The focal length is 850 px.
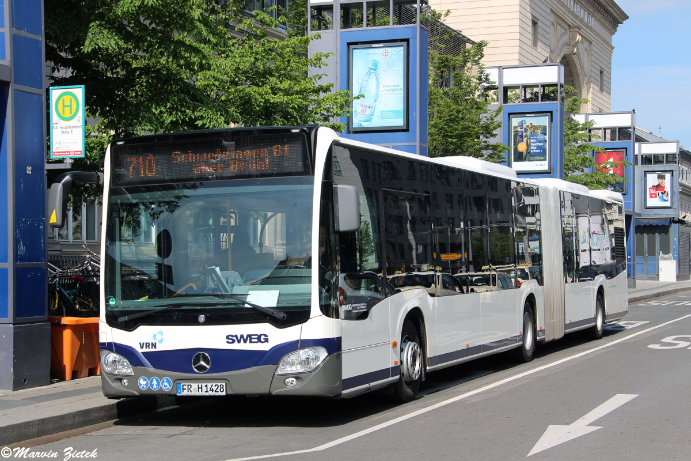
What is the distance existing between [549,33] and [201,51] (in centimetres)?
4920

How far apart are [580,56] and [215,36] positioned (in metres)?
56.4

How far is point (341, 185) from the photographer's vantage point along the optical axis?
26.3ft

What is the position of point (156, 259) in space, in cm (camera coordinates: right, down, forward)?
(-188, 29, 841)

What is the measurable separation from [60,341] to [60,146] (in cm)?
253

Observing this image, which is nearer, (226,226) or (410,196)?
(226,226)

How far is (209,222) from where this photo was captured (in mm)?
8367

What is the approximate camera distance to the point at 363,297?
8656 millimetres

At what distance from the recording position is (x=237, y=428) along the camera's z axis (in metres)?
8.51

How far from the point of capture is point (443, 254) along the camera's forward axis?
35.5 ft

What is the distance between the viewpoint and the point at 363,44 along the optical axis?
70.8 ft

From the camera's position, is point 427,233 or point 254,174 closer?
point 254,174

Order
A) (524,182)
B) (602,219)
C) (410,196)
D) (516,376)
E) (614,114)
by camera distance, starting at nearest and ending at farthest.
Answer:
(410,196) < (516,376) < (524,182) < (602,219) < (614,114)

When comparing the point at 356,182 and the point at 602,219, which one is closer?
the point at 356,182

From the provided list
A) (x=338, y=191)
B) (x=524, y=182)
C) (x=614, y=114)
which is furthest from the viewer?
(x=614, y=114)

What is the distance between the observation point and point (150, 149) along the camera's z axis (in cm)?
872

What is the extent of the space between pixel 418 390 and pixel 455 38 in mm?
28646

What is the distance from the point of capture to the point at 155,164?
868 cm

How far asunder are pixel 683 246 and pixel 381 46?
4468 cm

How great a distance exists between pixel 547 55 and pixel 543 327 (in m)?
46.7

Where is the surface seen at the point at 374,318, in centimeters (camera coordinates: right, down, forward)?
(30, 93, 886)

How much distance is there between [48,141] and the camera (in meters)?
13.0

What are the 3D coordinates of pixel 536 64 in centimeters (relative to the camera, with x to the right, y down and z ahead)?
(797, -691, 3534)
